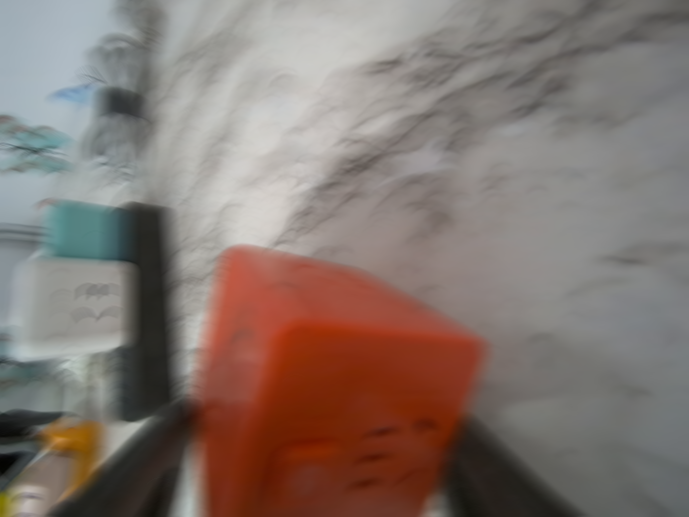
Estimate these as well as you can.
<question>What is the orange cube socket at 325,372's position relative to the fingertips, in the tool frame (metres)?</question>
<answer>Right 0.004 meters; up 0.041 meters; back 0.019 meters.</answer>
